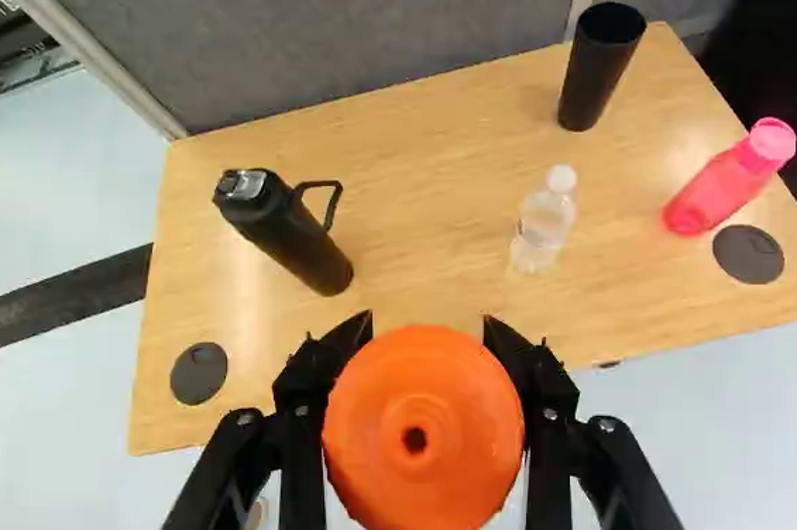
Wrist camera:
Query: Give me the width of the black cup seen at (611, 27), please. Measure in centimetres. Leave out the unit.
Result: 7.8
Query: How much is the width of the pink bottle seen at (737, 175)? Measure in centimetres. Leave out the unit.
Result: 6.4
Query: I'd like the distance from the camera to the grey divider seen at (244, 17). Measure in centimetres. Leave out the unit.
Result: 56.5
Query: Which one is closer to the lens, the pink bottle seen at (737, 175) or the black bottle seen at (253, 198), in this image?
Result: black bottle
